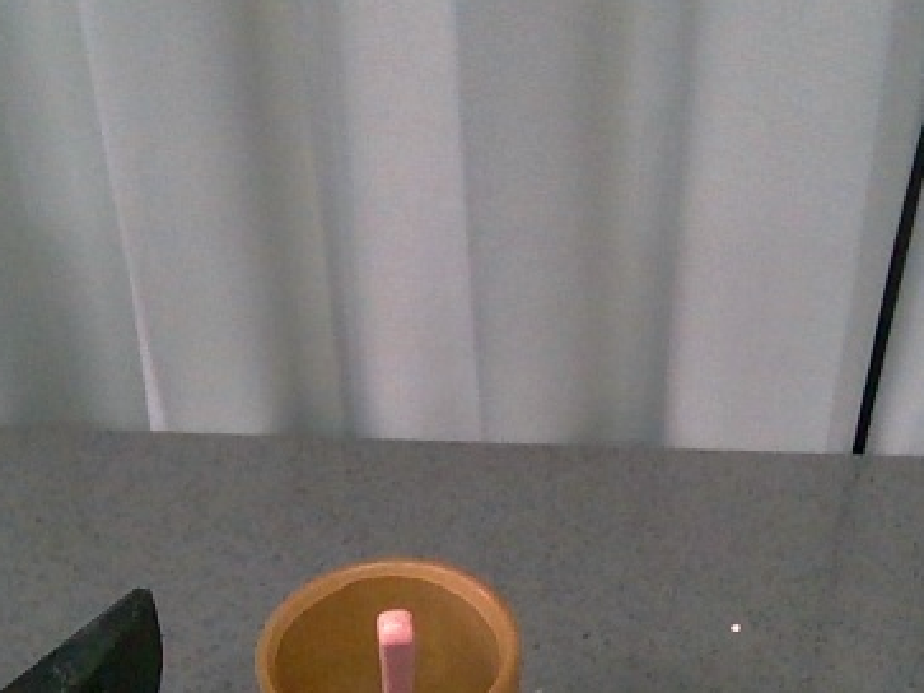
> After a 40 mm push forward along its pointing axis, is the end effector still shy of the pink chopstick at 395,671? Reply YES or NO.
YES
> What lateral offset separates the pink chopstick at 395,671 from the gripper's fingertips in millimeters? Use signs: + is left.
26
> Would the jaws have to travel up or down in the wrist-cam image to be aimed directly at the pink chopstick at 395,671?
down
